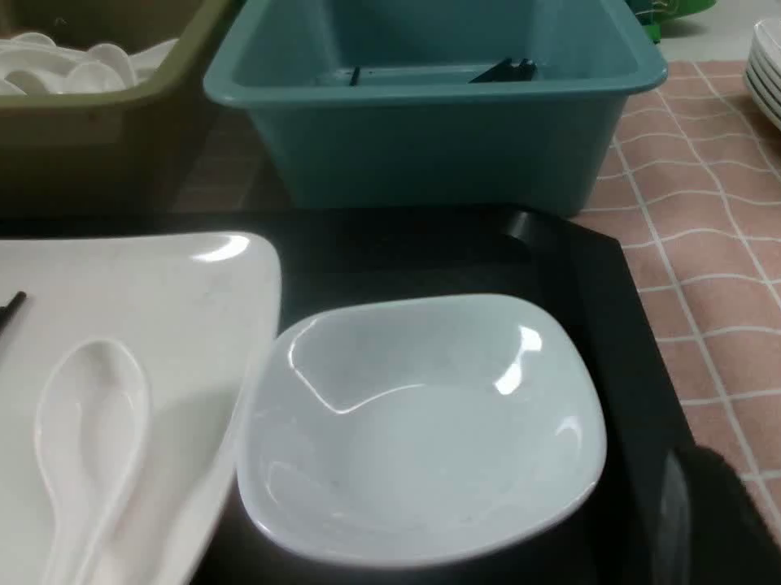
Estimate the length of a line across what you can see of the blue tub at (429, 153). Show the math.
True span ≈ 18.7 cm
Opposite edges: (233, 108), (622, 108)
Span in the image = 622 - 233 = 389 px
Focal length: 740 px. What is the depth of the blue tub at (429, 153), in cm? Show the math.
Distance = focal length * true span / span in the image = 740 * 18.7 / 389 = 35.6 cm
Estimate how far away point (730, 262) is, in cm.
39.9
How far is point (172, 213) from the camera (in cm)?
40.4
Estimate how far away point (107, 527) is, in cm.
25.8
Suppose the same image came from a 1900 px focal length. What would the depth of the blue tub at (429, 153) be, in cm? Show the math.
Distance = focal length * true span / span in the image = 1900 * 18.7 / 389 = 91.3 cm
